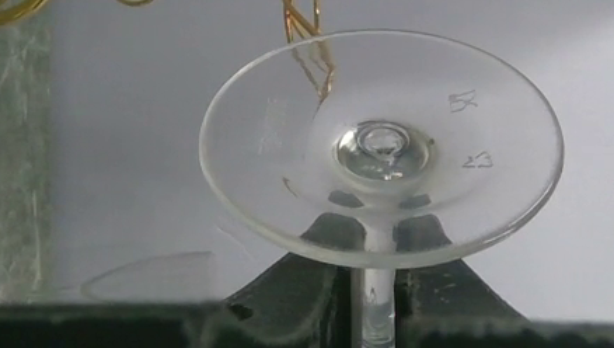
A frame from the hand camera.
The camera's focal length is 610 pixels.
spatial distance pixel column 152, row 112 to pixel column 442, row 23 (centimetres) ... 41.5
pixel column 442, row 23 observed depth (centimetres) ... 83.5
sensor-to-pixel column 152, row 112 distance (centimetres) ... 84.5
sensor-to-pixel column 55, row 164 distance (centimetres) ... 84.2
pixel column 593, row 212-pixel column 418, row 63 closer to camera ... pixel column 418, row 63
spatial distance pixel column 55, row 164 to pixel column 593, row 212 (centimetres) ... 72.8
